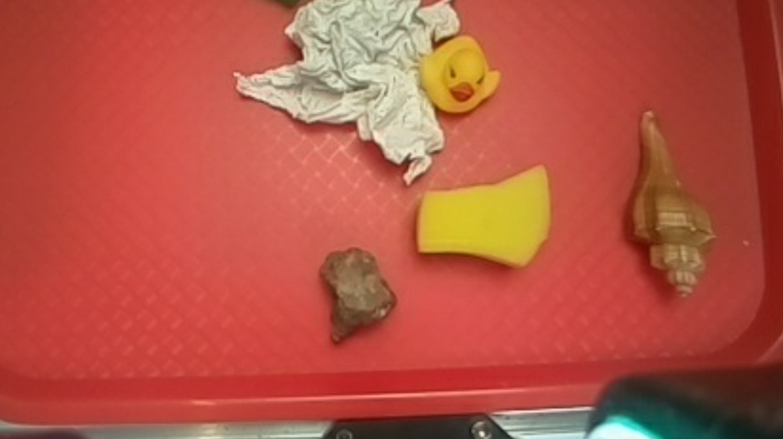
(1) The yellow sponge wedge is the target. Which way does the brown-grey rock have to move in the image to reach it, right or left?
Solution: Right
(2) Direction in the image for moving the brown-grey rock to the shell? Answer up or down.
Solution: Up
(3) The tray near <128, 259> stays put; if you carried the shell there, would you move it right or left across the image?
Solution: Left
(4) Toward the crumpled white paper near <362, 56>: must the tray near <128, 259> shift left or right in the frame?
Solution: Right
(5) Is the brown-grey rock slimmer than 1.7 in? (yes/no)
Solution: Yes
